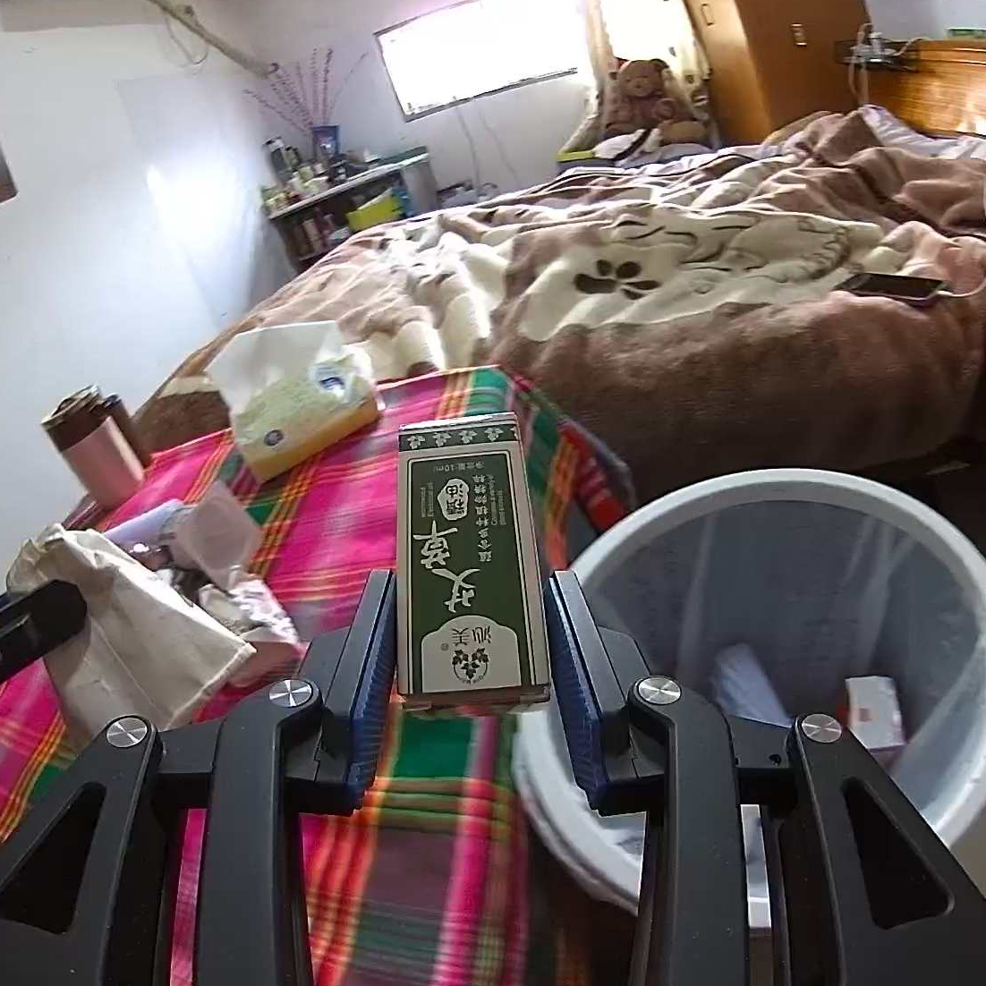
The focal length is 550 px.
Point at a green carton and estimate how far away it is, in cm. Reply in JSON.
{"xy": [470, 566], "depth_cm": 11.0}
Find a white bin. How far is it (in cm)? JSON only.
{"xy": [792, 486], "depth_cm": 26.9}
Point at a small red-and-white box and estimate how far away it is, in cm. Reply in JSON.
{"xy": [877, 709], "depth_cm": 22.0}
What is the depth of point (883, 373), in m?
0.455
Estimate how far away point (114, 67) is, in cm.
138.3
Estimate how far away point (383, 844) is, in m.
0.184
